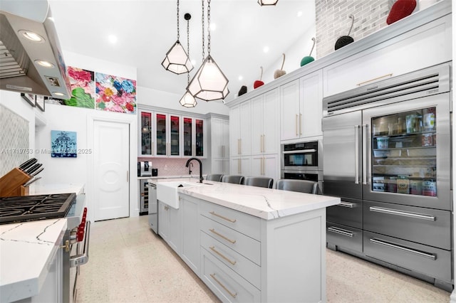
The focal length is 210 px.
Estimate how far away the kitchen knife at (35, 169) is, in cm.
162.6
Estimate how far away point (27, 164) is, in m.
1.620
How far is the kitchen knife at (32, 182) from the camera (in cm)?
158.1
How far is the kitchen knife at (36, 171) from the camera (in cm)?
166.0
